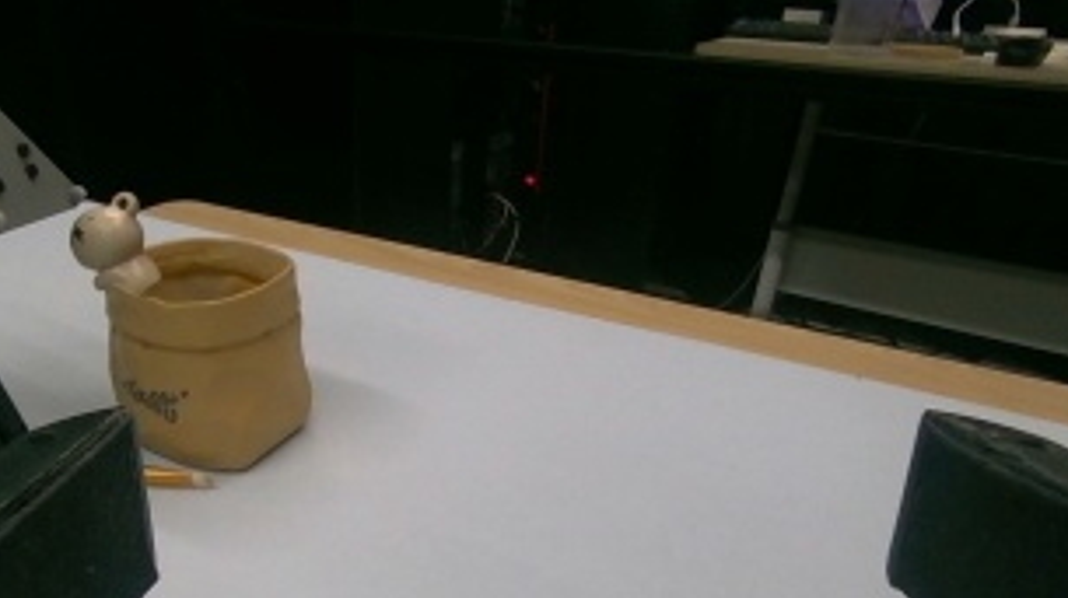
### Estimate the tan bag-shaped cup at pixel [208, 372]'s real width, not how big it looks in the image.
7.8 cm

